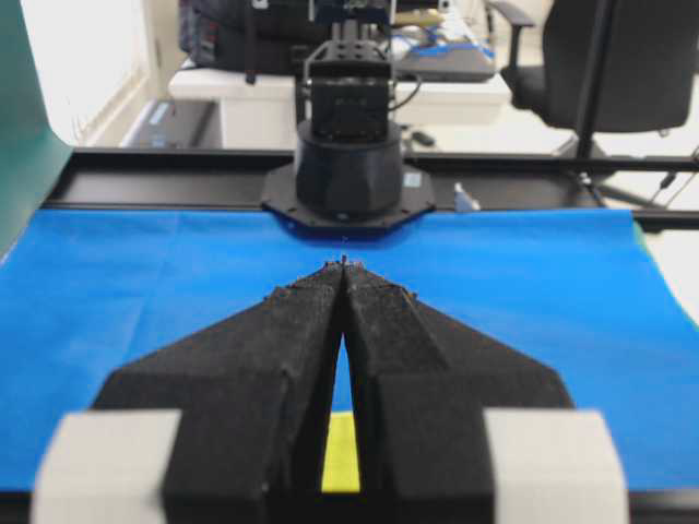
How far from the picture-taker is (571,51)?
70.63 inches

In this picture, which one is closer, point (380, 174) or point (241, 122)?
point (380, 174)

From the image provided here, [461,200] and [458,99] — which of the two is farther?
[458,99]

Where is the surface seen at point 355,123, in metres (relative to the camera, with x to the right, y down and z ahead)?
(0.018, -0.132, 0.685)

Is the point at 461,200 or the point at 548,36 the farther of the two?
the point at 548,36

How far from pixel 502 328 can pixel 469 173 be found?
2.610ft

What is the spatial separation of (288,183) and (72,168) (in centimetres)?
30.9

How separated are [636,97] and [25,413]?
78.59 inches

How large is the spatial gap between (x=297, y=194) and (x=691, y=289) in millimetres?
419

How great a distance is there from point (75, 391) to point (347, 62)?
23.21 inches

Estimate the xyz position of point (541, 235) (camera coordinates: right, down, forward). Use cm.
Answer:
(22.5, -2.5, 76.6)

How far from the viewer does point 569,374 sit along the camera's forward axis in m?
0.11

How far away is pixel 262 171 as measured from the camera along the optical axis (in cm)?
91.2

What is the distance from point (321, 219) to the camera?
2.432ft

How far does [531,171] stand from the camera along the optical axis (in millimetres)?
922

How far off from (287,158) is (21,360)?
32.53 inches

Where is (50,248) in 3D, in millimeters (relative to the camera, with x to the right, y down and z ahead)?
(-306, -10, 741)

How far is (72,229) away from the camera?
776 millimetres

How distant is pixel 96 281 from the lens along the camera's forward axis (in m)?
0.69

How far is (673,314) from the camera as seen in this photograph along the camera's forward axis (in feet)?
2.10

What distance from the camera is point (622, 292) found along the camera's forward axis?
0.68 m
